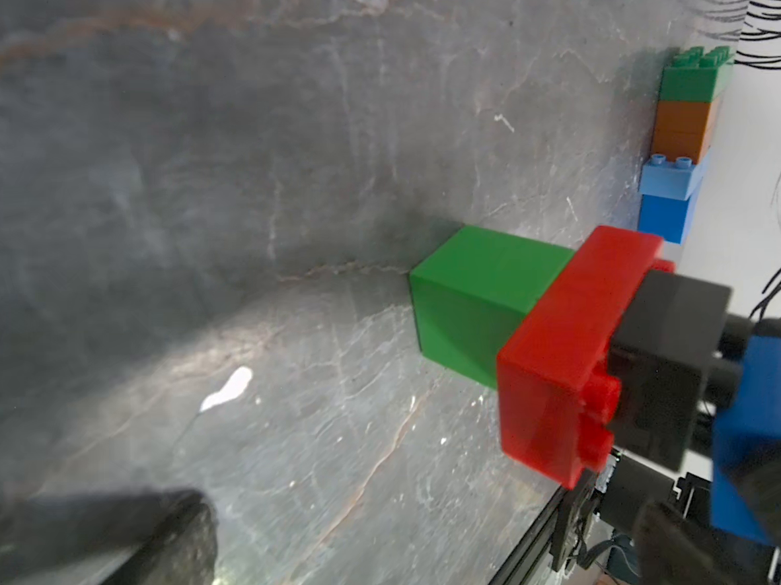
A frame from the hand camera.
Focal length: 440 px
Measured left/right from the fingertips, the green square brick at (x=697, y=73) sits 7.0 inches to the right.
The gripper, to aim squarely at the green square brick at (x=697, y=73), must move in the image up.
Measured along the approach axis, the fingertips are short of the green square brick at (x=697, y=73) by 9.7 inches.
